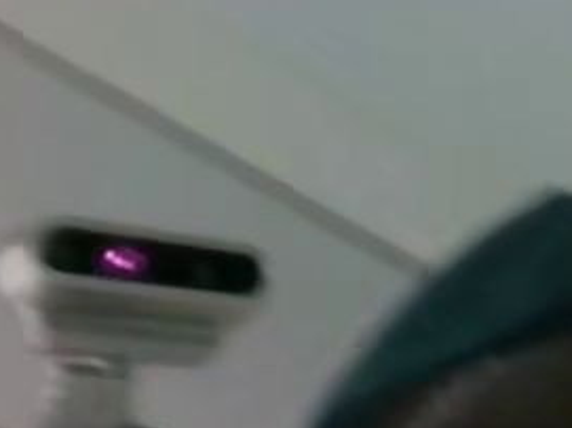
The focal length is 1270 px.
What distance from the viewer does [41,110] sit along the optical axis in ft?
4.009

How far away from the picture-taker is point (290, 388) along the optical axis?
1231mm

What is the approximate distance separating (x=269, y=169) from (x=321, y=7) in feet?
1.276

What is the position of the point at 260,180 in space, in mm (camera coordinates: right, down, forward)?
(-24, -32, 1220)

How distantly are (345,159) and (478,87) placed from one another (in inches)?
10.69

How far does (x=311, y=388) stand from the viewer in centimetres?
123.0

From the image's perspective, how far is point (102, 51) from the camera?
44.43 inches

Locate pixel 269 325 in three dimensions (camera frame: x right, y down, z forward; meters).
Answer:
(-0.015, 0.105, 1.229)

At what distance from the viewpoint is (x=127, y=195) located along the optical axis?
4.019ft

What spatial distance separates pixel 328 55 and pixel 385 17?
0.107 m

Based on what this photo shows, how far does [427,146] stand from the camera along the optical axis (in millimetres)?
929

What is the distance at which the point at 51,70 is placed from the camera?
122.1cm

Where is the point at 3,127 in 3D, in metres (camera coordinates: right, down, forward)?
(-0.258, -0.082, 1.223)

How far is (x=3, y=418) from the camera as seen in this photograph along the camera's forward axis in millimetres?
1231

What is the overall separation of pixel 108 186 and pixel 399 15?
52.7 cm

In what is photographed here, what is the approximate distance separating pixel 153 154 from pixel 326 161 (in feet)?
0.696

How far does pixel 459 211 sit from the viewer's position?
1.020 meters

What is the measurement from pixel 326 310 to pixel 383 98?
38.1 cm
